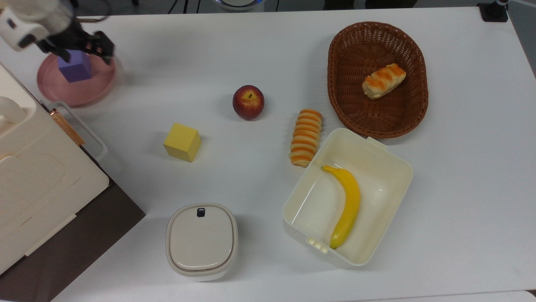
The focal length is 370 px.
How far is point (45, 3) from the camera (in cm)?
61.4
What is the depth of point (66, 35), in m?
0.70
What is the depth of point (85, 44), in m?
0.76
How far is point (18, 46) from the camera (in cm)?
64.8
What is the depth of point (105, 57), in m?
0.82
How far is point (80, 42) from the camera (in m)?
0.75
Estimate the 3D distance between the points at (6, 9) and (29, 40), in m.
0.06
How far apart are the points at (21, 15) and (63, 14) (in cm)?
6.5
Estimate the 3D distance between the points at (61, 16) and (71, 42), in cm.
7.3
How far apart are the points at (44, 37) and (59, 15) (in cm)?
7.4
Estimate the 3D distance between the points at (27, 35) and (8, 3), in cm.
6.8
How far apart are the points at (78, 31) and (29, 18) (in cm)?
10.6
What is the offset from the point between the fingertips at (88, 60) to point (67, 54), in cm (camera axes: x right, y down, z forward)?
-4.2, -1.0, -1.2
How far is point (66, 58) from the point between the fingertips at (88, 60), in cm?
4.6
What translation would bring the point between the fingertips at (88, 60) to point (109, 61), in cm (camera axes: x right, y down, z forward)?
5.1, 0.6, -1.3
